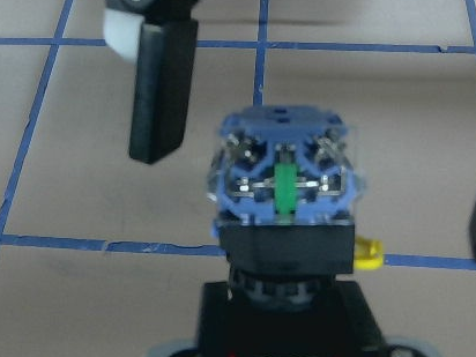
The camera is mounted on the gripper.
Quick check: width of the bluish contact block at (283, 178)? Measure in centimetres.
3.3
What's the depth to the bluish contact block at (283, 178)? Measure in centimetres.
12.4
